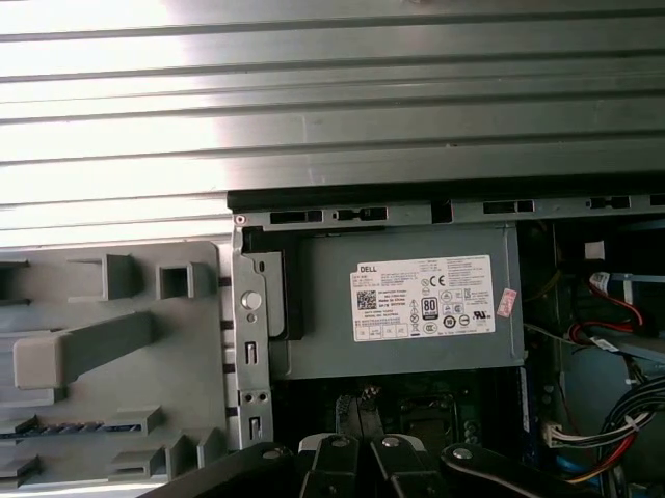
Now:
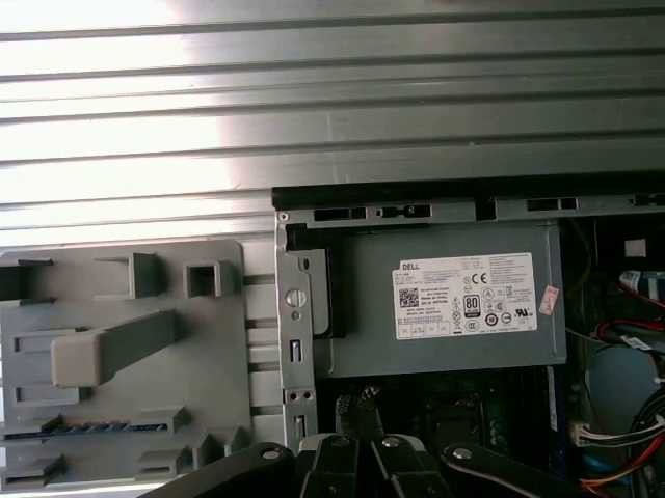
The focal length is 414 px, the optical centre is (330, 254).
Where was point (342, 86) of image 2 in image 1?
[318, 88]
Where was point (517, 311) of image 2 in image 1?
[475, 314]
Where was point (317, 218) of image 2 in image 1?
[273, 221]
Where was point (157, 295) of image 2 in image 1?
[131, 296]
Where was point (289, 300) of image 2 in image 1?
[244, 302]
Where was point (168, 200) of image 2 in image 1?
[145, 202]
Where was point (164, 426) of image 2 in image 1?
[138, 427]
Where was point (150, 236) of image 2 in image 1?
[126, 237]
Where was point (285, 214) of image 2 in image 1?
[241, 217]
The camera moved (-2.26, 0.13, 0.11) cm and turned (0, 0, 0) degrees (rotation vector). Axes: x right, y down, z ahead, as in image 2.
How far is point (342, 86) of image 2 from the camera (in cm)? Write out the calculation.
In image 1: (318, 88)
Lens distortion: small
With the camera's turn undone = (318, 88) rotated by (0, 0, 0) degrees = (318, 88)
Parallax in x = 318 - 342 = -24 px
Pixels from centre = 318 - 330 = -12 px
Depth = (focal length · move right - pixels from centre · move ahead) / parallax = (414 · (-2.26) - (-12) · 0.11) / (-24) = (-935.64 - (-1.32)) / (-24) = -934.32 / (-24) = 38.9 cm
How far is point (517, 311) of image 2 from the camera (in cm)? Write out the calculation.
In image 1: (475, 314)
Lens distortion: small
With the camera's turn undone = (475, 314) rotated by (0, 0, 0) degrees = (475, 314)
Parallax in x = 475 - 517 = -42 px
Pixels from centre = 475 - 330 = 145 px
Depth = (focal length · move right - pixels from centre · move ahead) / parallax = (414 · (-2.26) - 145 · 0.11) / (-42) = (-935.64 - 15.95) / (-42) = -951.59 / (-42) = 22.7 cm
